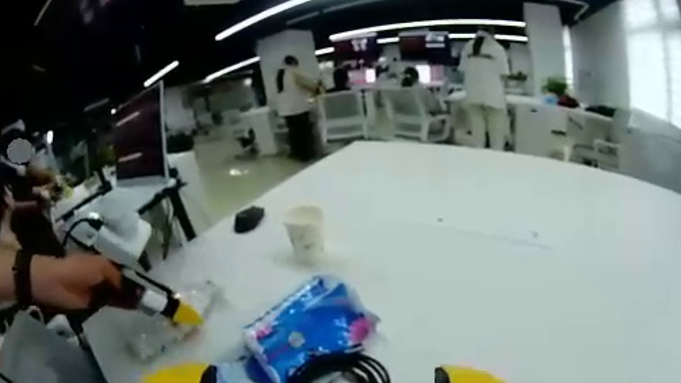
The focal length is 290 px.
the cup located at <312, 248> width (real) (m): 0.06
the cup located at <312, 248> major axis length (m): 0.10
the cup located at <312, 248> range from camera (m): 0.48
